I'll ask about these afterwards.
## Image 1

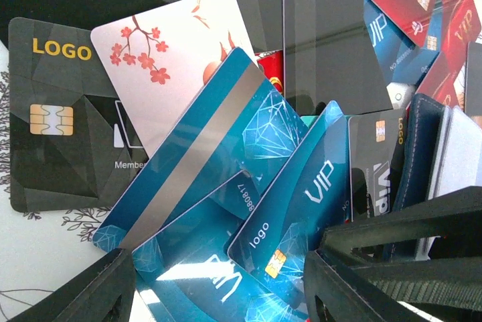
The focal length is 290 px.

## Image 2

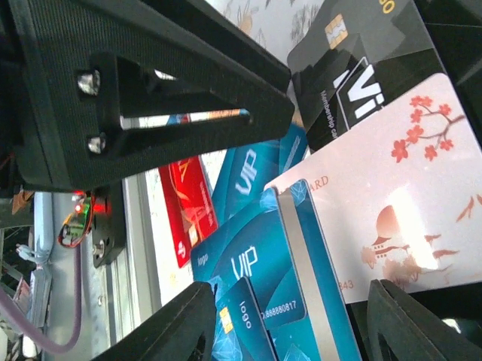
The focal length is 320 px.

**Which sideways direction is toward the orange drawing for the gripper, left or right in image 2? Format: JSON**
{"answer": "right"}

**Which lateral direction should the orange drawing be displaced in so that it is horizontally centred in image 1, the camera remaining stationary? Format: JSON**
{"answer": "right"}

